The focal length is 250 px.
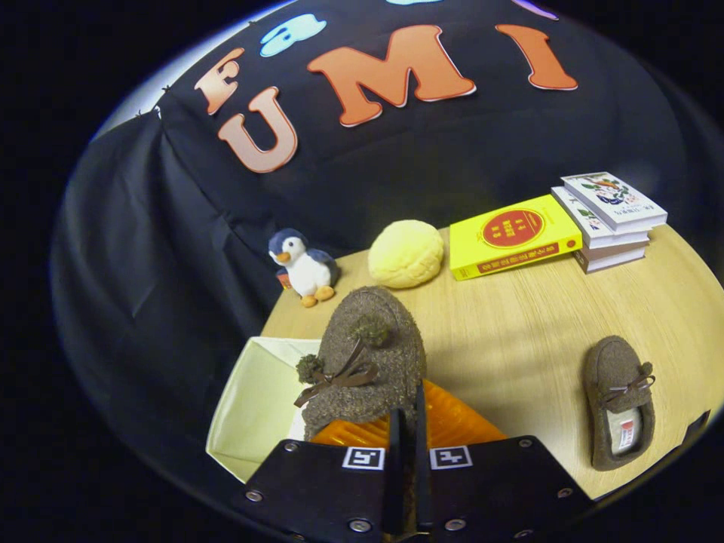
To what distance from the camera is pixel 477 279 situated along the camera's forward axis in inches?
17.66

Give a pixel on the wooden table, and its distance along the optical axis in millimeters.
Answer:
(523, 325), 328 millimeters

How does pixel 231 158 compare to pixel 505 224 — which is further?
pixel 231 158

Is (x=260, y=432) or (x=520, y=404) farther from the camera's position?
(x=260, y=432)

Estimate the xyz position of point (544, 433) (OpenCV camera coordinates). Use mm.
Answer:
(217, 239, 182)

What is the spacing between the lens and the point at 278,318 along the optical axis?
71.2 cm

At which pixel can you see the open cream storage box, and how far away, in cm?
[254, 399], 32.8 cm

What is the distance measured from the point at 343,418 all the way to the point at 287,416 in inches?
14.95

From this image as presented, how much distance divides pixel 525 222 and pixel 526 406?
1.312ft

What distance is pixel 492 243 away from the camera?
437mm

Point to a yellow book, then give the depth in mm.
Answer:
(512, 236), 416 mm

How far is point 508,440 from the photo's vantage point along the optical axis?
54 millimetres

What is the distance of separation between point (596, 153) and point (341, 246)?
0.91 m

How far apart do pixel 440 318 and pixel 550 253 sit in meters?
0.25

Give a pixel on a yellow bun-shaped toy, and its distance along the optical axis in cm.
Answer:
(406,253), 47.5 cm

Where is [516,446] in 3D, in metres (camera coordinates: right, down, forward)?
(0.047, 0.067, 0.049)

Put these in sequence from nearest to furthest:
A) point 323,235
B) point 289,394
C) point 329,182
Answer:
point 289,394, point 329,182, point 323,235

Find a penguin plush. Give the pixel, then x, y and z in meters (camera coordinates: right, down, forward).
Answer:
(304,267), at (-0.150, -0.013, 0.630)

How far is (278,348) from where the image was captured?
0.36 m

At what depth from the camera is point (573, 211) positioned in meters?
0.35

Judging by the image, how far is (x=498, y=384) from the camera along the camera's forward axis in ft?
0.92

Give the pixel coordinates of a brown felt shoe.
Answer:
(366, 362)

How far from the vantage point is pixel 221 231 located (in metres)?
0.93
